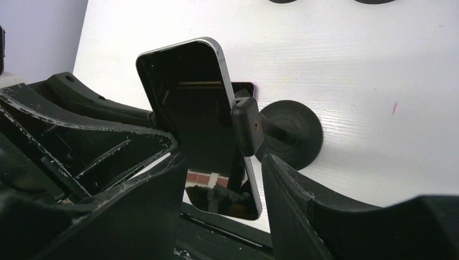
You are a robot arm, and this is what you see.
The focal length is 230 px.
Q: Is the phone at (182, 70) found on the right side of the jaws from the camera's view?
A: No
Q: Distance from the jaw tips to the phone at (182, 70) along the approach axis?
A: 0.045 meters ahead.
